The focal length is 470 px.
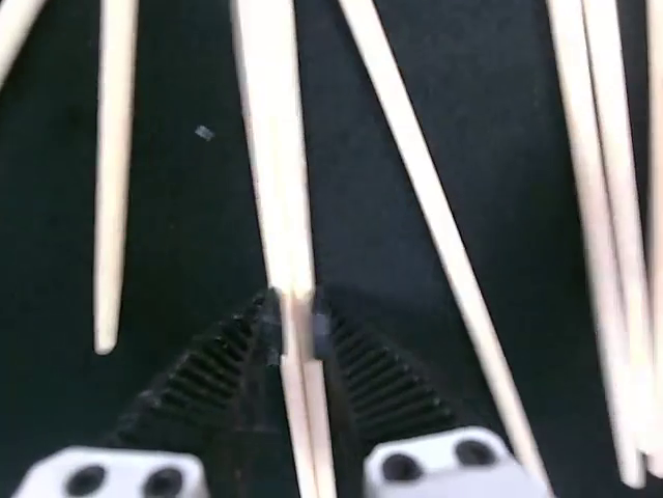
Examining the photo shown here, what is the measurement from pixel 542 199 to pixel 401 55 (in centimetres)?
5.3

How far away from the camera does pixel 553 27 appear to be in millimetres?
110

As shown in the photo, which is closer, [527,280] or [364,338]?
[364,338]

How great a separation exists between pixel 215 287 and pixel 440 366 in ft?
0.230

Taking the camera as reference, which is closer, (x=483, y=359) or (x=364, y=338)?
(x=364, y=338)

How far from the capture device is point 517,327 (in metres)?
0.137

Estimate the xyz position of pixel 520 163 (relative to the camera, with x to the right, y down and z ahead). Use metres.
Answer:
(0.050, -0.020, 0.121)

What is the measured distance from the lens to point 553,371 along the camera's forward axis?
0.466 feet

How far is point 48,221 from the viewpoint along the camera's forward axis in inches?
4.78

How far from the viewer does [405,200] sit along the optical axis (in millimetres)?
123

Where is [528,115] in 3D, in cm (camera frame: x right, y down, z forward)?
(5.0, -3.1, 11.7)

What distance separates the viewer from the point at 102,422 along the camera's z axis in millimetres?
144

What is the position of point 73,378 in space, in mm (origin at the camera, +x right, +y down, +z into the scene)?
(-74, 40, 138)

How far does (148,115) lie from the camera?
0.114 meters

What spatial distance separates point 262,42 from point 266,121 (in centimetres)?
1.8

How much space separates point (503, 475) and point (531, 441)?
0.091m

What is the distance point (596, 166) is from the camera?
4.74 inches

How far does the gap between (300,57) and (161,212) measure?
0.053 m

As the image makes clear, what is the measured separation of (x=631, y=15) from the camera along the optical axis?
0.352ft

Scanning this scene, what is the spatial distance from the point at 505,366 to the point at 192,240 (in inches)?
3.85
